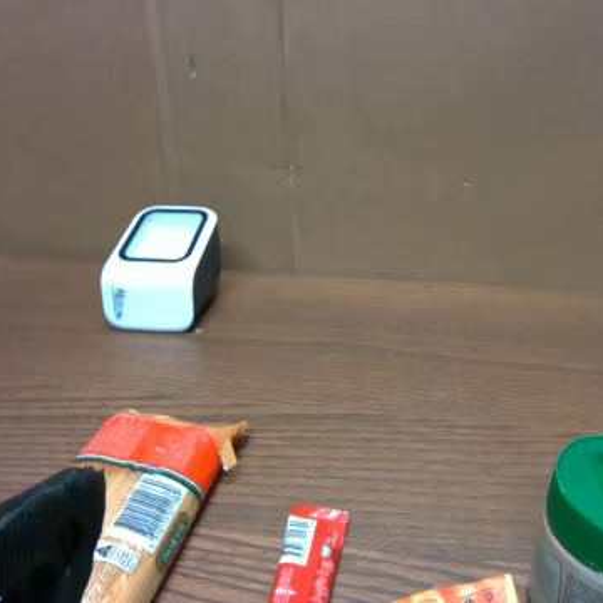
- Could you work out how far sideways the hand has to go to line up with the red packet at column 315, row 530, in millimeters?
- Left: 28 millimeters
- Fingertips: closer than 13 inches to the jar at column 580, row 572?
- Yes
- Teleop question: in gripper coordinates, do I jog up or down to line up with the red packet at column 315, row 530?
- Down
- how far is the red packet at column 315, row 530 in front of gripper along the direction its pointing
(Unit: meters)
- ~0.148 meters
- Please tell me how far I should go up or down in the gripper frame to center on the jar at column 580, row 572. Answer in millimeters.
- Down: 125 millimeters
